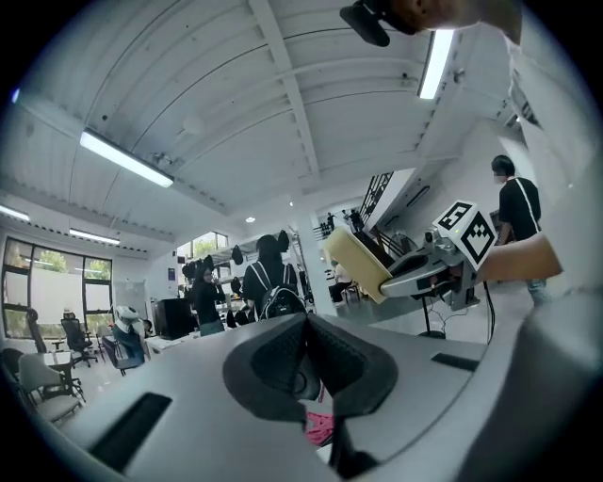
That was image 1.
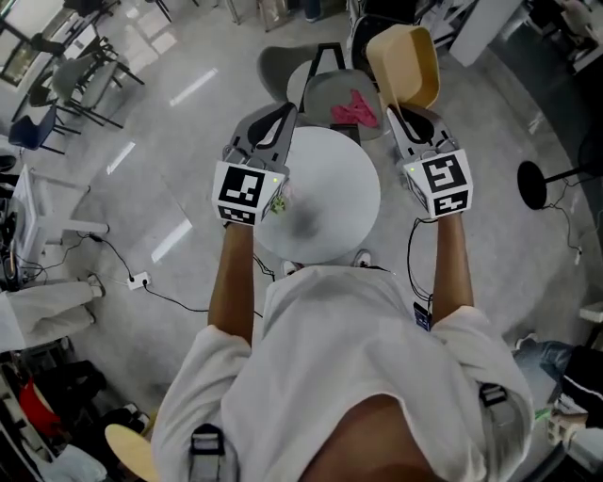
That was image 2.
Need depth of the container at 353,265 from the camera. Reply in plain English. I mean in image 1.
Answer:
That's 0.25 m.
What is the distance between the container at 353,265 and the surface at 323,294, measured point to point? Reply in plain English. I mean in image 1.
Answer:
Close to 1.97 m.
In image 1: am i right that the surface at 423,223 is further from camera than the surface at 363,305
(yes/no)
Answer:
Yes
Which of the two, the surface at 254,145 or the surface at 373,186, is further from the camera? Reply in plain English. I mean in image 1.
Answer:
The surface at 373,186 lies farther out.
